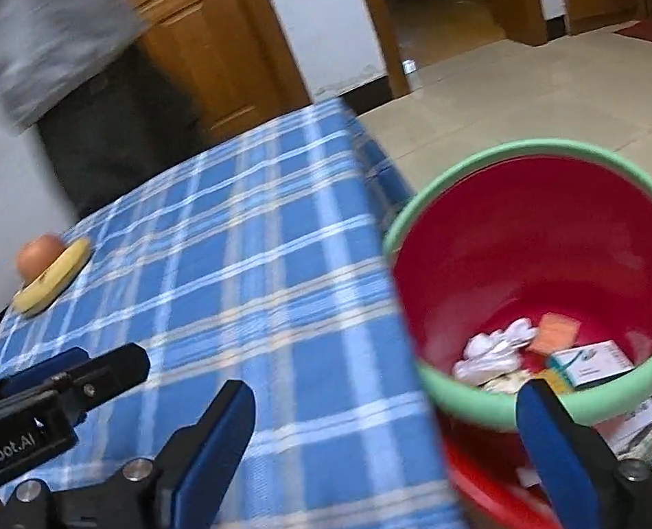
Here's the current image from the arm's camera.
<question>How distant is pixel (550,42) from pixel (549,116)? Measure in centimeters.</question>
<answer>93.1 cm</answer>
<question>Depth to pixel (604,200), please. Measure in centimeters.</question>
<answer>29.9 cm</answer>
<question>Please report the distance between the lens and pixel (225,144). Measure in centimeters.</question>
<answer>53.0 cm</answer>
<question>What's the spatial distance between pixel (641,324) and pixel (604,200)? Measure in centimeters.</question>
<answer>13.5 cm</answer>
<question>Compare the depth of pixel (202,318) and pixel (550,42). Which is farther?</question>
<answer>pixel (550,42)</answer>
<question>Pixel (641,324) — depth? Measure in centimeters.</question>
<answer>32.2 cm</answer>
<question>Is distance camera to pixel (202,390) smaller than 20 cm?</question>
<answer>no</answer>
